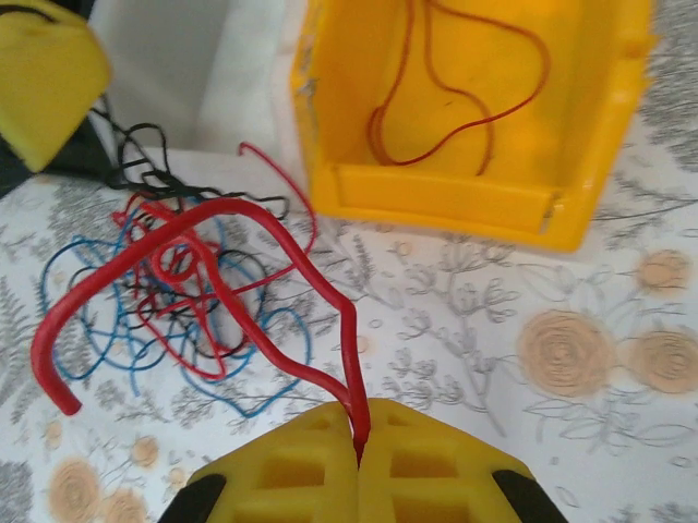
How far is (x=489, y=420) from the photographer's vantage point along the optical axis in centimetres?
19.7

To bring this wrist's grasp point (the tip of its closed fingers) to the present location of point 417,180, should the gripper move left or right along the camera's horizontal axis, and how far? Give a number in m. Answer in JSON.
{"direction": "right", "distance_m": 0.027}

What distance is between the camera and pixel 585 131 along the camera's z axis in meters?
0.158

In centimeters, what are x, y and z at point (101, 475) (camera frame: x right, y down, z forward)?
(-15.1, 13.0, 25.4)

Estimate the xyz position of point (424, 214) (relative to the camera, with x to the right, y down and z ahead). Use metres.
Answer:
(0.032, -0.021, 0.189)

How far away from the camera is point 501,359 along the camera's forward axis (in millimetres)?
200

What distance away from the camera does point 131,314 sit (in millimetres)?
268

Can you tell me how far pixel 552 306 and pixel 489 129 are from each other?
0.308ft

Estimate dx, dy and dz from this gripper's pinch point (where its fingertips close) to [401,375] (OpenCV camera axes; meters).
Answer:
(0.024, 0.021, 0.119)

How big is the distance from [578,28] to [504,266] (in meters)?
0.126

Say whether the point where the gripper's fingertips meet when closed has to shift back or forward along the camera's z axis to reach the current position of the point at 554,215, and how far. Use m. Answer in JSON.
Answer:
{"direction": "forward", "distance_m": 0.072}

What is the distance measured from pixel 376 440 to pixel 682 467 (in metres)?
0.173

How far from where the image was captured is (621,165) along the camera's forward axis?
0.199 m

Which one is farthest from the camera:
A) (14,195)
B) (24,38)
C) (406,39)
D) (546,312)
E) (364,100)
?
(14,195)

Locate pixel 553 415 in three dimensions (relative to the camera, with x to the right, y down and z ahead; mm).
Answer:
(90, 69, 189)

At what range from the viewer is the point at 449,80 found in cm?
22.8

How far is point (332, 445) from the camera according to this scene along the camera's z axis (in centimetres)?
7.1

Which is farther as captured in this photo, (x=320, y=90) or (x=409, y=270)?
(x=409, y=270)

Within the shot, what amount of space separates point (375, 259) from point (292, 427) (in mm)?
155

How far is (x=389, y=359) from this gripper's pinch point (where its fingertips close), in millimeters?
124

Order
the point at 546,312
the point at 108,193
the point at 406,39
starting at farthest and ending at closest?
the point at 108,193, the point at 406,39, the point at 546,312

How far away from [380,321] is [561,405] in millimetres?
91

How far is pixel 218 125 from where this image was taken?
27.1 centimetres

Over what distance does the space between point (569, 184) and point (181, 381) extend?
227 millimetres

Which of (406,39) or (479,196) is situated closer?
(479,196)

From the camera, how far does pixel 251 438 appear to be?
23.0 centimetres

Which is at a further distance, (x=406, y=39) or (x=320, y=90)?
(x=406, y=39)
